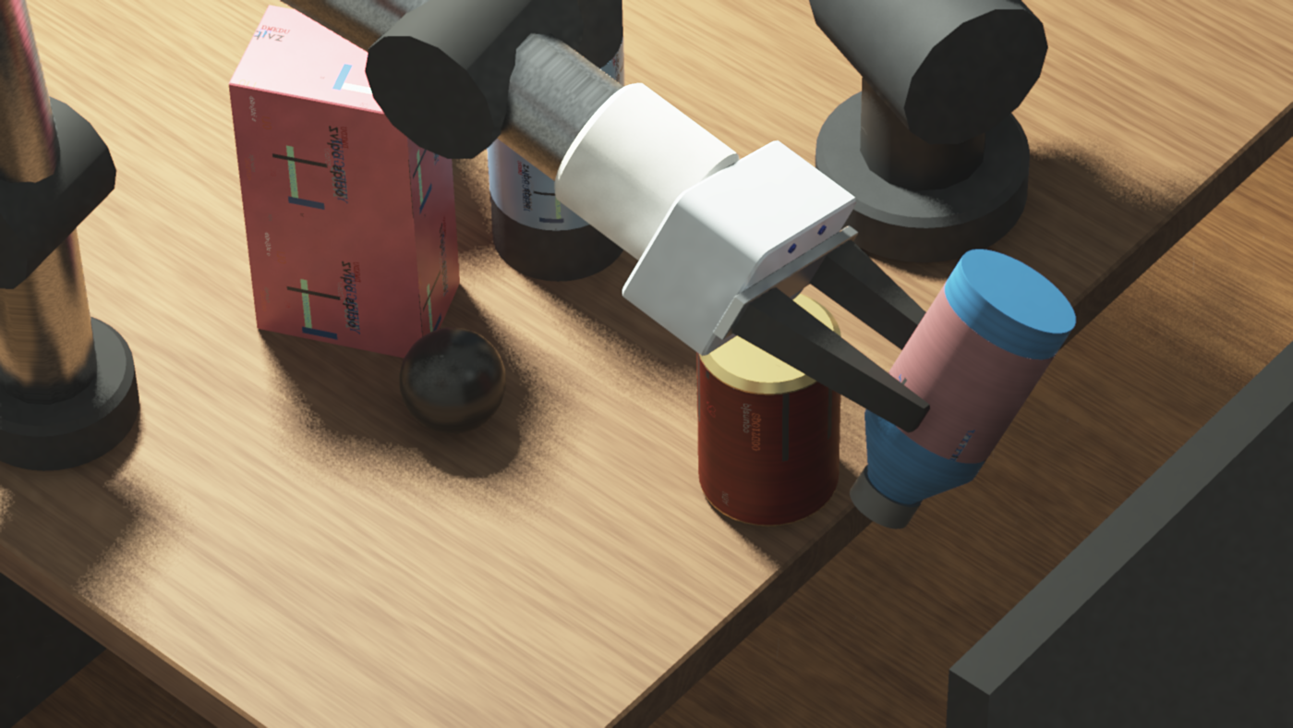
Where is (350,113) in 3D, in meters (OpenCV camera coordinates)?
(-0.152, -0.129, 2.269)

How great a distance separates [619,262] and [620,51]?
0.148 metres

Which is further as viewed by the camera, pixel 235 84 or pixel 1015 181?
pixel 1015 181

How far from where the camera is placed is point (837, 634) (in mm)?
3217

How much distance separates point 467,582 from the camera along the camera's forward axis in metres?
2.288

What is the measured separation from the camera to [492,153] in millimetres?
2393

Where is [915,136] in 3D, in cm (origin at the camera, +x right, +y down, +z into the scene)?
(14.6, -12.4, 239.9)

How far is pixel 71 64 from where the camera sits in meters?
2.561

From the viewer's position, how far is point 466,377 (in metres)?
2.319

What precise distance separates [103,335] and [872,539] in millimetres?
1033

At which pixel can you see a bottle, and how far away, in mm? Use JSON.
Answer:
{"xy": [962, 382], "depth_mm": 1913}

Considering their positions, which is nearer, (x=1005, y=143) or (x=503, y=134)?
(x=503, y=134)

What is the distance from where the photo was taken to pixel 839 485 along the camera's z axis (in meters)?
2.329

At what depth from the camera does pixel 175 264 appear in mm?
2449

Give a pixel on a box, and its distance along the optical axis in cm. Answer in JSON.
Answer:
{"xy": [336, 197], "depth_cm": 231.8}

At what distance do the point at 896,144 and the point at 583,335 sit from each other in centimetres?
20.0

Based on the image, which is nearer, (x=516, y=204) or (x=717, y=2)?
(x=516, y=204)

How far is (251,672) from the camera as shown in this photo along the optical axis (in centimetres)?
224.9

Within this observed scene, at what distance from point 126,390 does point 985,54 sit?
489 mm
